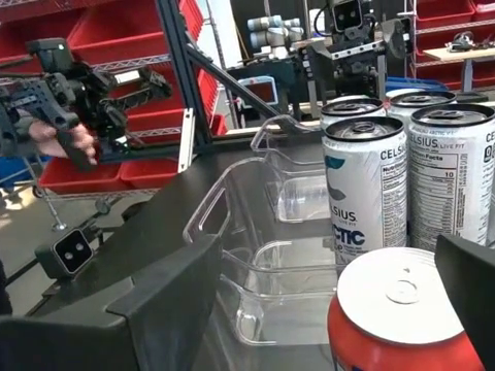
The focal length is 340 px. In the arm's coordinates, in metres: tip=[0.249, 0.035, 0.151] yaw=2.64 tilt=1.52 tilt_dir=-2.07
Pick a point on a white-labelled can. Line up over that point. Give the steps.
White-labelled can: pixel (454, 129)
Spot straight below the gripper: (342, 334)
Offset right in the picture ≈ 0.087 m
Offset up in the picture ≈ 0.113 m
Picture right, in the arm's axes = (cos(yaw), sin(yaw)) = (cos(2.64), sin(2.64)) = (-0.877, 0.481)
Picture up, in the arm's axes = (-sin(yaw), cos(yaw)) = (-0.481, -0.877)
Move = offset right * picture right + offset up * picture up = 0.087 * (-0.877, 0.481) + 0.113 * (-0.481, -0.877) = (-0.131, -0.057) m
New position = tip + move = (0.249, 0.035) + (-0.131, -0.057) = (0.118, -0.022) m
Distance to move = sqrt((-0.131)^2 + (-0.057)^2) = 0.143 m
Already lined up (within 0.02 m)? 0.143 >= 0.02, so no
